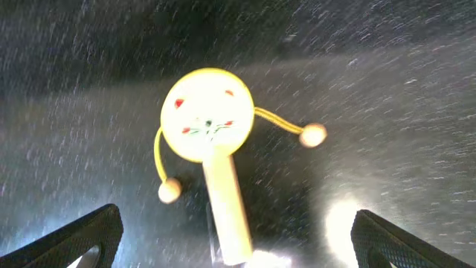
**Which way, right or left, should the view swing so the shot moves off the wooden bead near <313, 136> and onto the rattle?**
left

**Which way could the wooden bead near <313, 136> slide in the image and risk hitting the plain wooden handle, left or right?**
left

